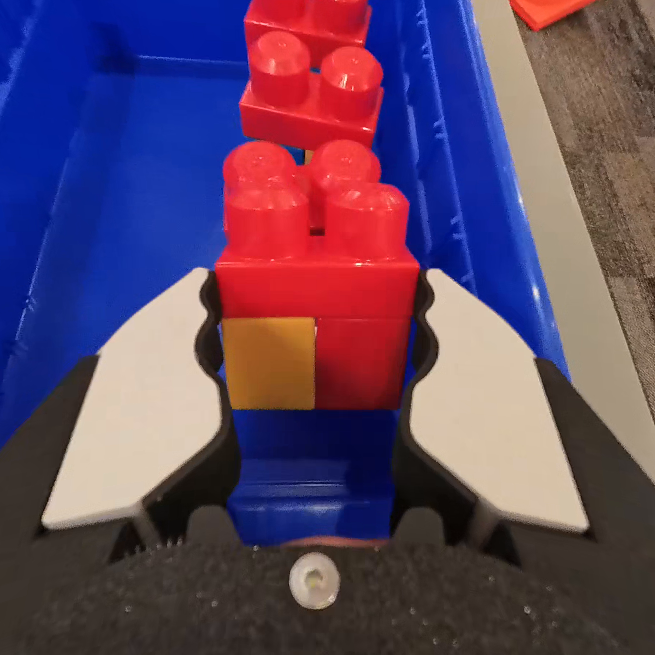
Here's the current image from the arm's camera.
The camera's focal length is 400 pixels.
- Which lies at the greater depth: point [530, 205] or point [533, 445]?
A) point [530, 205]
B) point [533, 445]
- A
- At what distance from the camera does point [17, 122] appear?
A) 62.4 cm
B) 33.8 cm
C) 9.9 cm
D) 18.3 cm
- D
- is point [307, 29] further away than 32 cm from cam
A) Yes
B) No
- B
